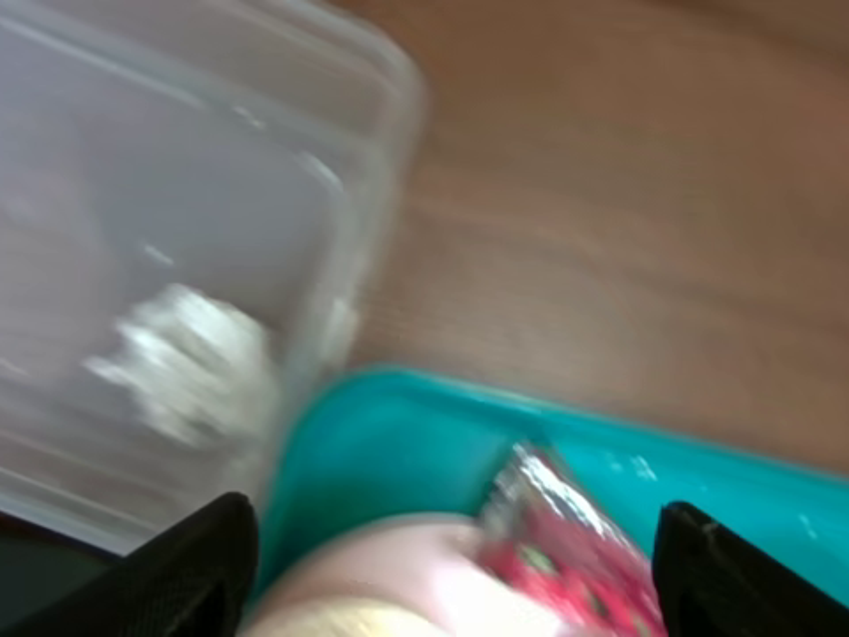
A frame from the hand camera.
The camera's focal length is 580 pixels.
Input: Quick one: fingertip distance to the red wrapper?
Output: ~0.17 m
